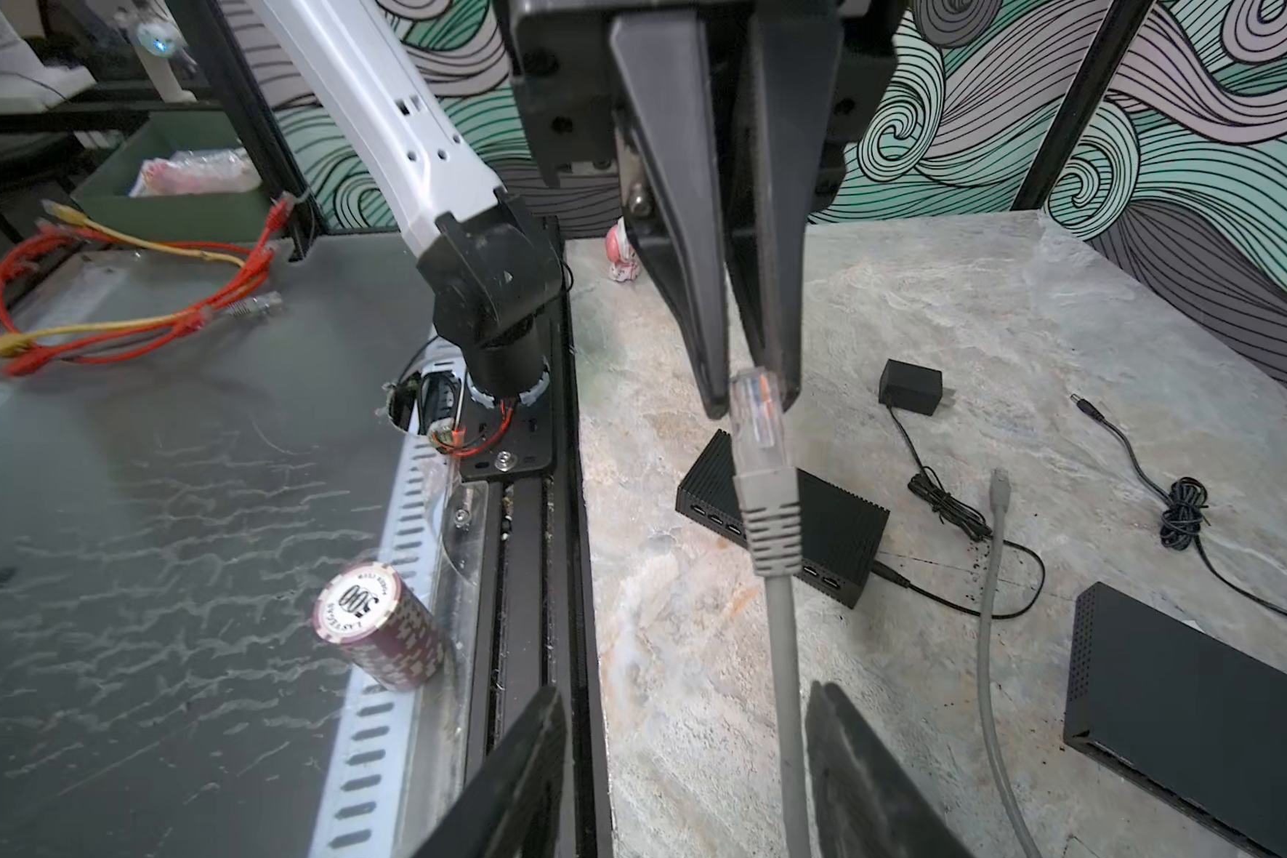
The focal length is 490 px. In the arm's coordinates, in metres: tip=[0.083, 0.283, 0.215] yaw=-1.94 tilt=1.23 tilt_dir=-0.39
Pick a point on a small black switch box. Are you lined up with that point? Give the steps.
Small black switch box: at (844, 529)
Going straight down, the gripper lands at: (657, 843)
Offset right in the picture ~ 0.123 m
Offset up in the picture ~ 0.156 m
Picture right, in the arm's axes = (cos(yaw), sin(yaw)) = (cos(-1.94), sin(-1.94)) = (-0.361, -0.933)
Picture up, in the arm's axes = (-sin(yaw), cos(yaw)) = (0.933, -0.361)
Move = offset right * picture right + offset up * picture up = 0.123 * (-0.361, -0.933) + 0.156 * (0.933, -0.361) = (0.101, -0.171) m
Goal = tip + move = (0.083, 0.283) + (0.101, -0.171) = (0.184, 0.112) m
Distance to move = sqrt(0.101**2 + (-0.171)**2) = 0.199 m
Lined up (within 0.02 m)? 0.199 >= 0.02, so no
